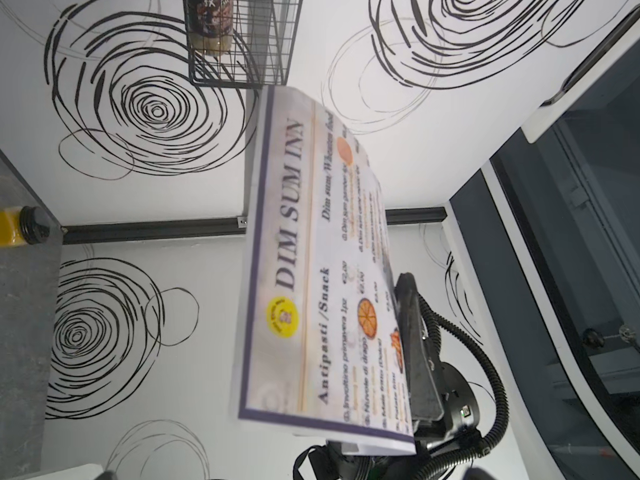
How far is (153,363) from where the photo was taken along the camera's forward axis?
68.7 centimetres

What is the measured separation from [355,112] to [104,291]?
0.621 meters

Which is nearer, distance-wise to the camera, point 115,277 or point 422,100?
point 422,100

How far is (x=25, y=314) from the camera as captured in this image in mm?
525

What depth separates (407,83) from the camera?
0.614 meters

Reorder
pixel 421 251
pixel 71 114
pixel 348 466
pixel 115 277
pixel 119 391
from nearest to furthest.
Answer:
pixel 348 466
pixel 71 114
pixel 119 391
pixel 115 277
pixel 421 251

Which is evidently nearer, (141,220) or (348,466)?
(348,466)

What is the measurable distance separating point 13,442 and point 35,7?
21.54 inches

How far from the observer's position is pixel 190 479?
61.4cm

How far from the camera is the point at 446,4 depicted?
20.34 inches

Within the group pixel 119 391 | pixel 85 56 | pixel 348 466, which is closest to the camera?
pixel 348 466

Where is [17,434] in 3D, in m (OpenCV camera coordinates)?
(-0.453, 0.273, 0.473)

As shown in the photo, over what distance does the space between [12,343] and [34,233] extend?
22.4 centimetres

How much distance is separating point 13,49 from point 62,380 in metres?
0.537

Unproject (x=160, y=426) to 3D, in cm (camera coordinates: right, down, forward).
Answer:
(-31.1, 33.9, 63.9)

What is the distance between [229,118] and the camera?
0.602 m

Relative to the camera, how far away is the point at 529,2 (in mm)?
545

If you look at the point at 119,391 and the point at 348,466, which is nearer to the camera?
the point at 348,466

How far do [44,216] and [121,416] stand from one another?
414 millimetres

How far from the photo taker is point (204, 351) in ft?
2.361

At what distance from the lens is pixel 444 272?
954mm

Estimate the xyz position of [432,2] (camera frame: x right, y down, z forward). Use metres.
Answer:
(0.148, -0.297, 0.510)

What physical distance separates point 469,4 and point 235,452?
79.1cm
